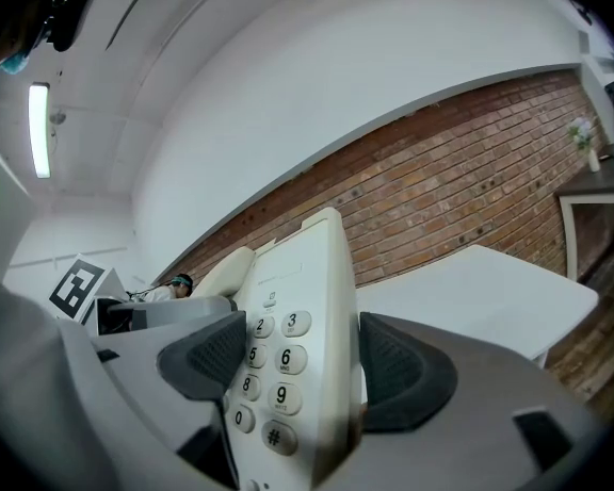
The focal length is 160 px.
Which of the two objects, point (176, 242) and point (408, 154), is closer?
point (408, 154)

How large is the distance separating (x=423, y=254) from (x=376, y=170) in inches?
18.00

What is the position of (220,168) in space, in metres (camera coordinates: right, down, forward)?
(-0.554, -0.486, 0.881)

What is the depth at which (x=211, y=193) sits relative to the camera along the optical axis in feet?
3.099

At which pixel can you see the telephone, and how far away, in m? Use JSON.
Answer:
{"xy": [294, 348], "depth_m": 0.074}

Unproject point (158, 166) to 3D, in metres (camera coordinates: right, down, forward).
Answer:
(-1.609, -0.833, 1.229)

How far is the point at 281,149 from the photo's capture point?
709mm

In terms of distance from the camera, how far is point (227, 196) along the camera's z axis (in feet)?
2.931

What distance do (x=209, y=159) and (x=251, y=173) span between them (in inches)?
16.56

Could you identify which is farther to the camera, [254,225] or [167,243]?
[167,243]

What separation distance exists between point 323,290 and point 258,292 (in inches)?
2.04

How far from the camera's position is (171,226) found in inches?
49.09

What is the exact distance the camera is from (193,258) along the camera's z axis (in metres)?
1.439

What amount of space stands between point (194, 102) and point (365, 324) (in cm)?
181.8

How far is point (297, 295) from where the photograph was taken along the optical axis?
0.093 m

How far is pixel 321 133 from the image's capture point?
627 mm

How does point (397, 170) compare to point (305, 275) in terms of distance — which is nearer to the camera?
point (305, 275)

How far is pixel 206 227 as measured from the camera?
1.026 metres
